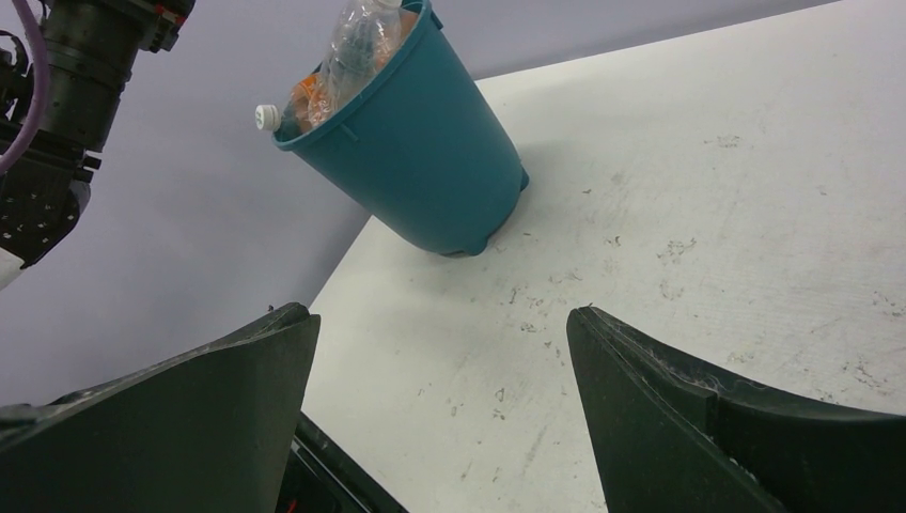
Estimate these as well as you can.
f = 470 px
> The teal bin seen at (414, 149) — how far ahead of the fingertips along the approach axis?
About 33.6 centimeters.
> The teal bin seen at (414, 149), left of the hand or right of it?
Left.
